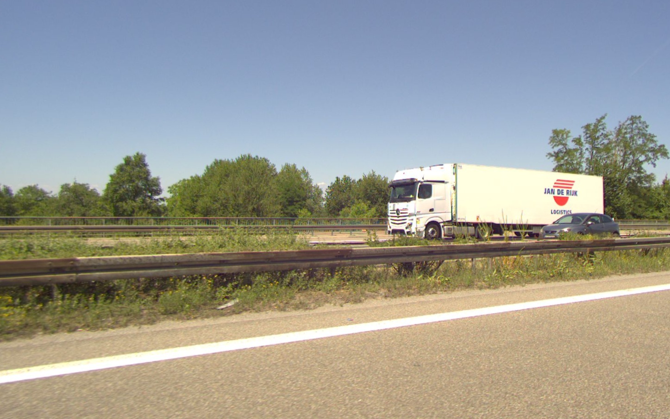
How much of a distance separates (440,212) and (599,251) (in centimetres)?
1235

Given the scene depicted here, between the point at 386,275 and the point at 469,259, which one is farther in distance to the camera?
the point at 469,259

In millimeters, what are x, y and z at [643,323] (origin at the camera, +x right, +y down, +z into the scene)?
(3942, 1402, 5591)

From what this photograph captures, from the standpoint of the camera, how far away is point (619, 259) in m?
11.0

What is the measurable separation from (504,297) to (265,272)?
3.81 metres

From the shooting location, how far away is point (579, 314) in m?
6.01

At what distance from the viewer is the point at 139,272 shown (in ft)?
20.6

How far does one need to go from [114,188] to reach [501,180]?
6827cm

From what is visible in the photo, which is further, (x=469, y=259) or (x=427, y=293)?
(x=469, y=259)

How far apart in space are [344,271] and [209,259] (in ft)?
7.70

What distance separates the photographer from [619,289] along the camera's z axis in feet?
25.7

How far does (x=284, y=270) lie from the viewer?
7.38 metres

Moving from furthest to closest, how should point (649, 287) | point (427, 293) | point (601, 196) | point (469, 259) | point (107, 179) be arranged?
point (107, 179), point (601, 196), point (469, 259), point (649, 287), point (427, 293)

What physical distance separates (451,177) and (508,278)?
1594 centimetres

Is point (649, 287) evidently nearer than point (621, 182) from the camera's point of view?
Yes

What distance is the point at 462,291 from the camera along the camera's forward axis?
7602 mm

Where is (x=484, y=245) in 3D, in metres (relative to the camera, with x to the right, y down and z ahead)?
(3.17, 0.73, 9.51)

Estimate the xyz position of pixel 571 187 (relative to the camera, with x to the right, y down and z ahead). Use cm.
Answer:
(1556, -136, 2893)

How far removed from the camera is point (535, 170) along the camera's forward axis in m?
27.3

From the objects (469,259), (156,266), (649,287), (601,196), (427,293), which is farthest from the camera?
(601,196)

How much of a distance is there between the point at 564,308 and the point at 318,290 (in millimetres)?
3664

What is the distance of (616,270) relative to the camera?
33.4 feet

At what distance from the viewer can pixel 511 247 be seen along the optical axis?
9833 mm
